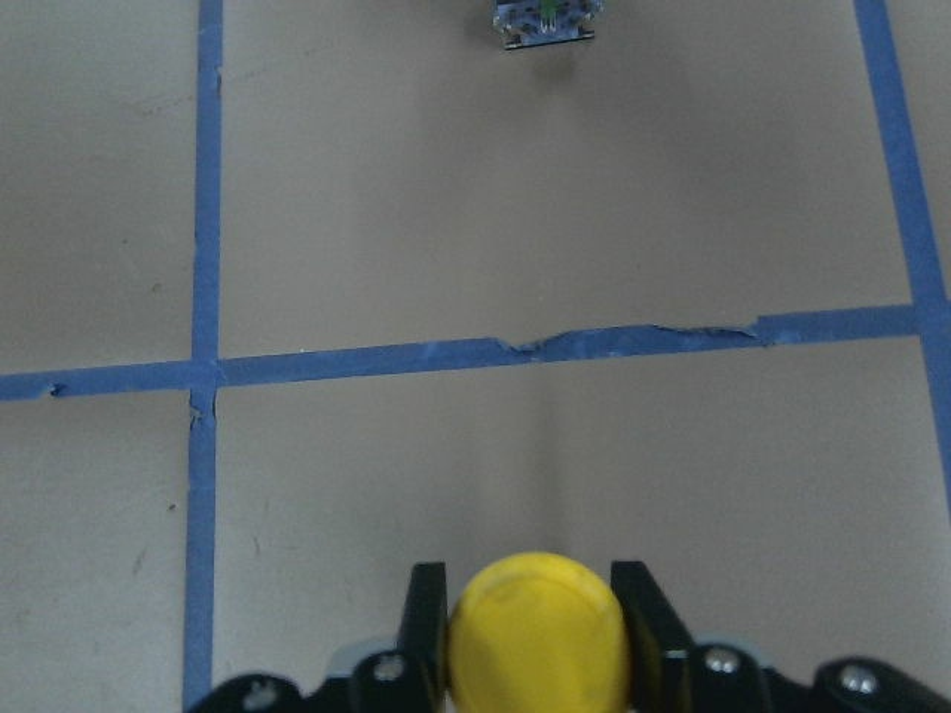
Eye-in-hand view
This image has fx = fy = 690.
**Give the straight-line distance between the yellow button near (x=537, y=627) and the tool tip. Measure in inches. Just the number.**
0.8

